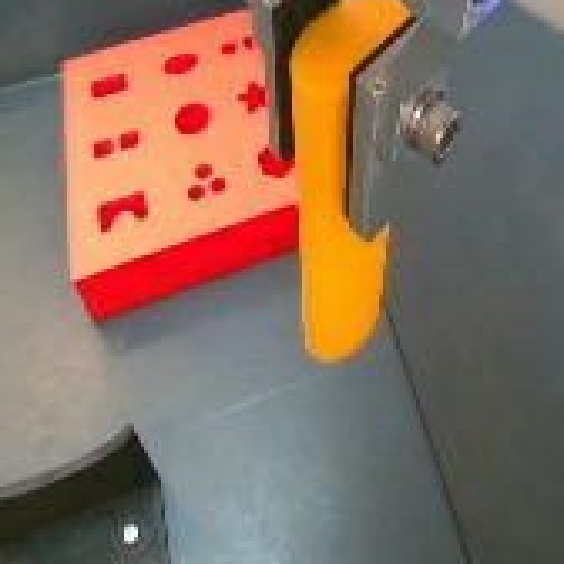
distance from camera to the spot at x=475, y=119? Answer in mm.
410 mm
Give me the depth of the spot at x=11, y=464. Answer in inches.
16.8 in
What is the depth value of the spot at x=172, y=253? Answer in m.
0.453 m
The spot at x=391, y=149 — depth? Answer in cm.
11.9 cm
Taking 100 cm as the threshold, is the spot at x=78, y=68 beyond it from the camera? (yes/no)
No
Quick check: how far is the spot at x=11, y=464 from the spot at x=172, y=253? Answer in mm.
177 mm
